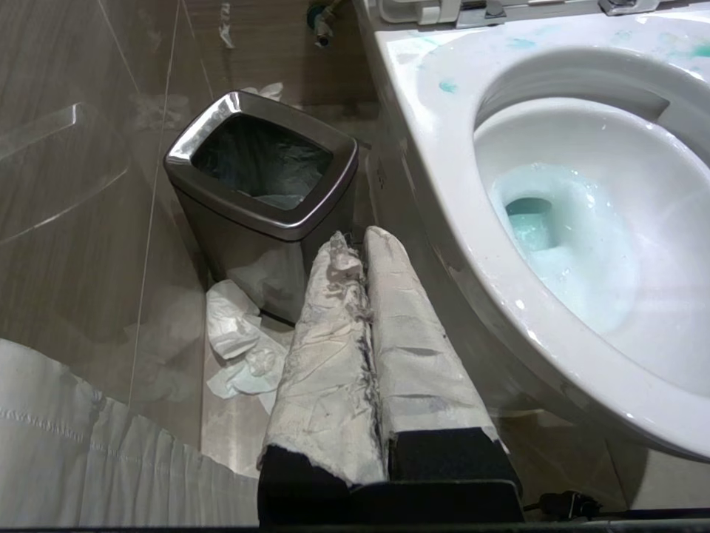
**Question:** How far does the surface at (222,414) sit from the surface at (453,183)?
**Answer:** I'd say 51.5 centimeters.

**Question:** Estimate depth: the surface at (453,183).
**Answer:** Close to 43.1 centimeters.

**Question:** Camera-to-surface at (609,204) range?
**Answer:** 61.2 centimeters, roughly.

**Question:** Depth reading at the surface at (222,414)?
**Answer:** Looks like 72.6 centimeters.

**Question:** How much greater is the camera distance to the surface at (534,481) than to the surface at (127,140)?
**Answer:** I'd say 18.4 centimeters.

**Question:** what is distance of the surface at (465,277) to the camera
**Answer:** Estimated at 40.2 centimeters.

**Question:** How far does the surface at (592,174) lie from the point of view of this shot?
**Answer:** Estimated at 62.5 centimeters.

